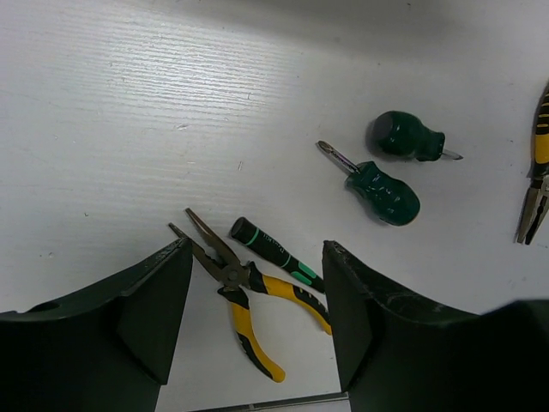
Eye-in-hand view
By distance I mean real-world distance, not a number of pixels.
distance from the spot at pixel (286, 252) to the spot at pixel (90, 250) is roughly 14.2 cm
The direct distance between the spot at pixel (20, 57) and the spot at pixel (68, 398) works out to 22.0 cm.
Measured from the camera, the closer of the spot at pixel (286, 252) and the spot at pixel (68, 398) is the spot at pixel (68, 398).
The spot at pixel (90, 250) appears at a camera distance of 23.3 cm.
Seen from the camera, the spot at pixel (20, 57) lies at a depth of 20.4 cm.
From where the picture was taken, the spot at pixel (110, 94) is about 22.1 cm away.
The estimated distance from the spot at pixel (71, 341) to the spot at pixel (143, 171) is 18.7 cm.
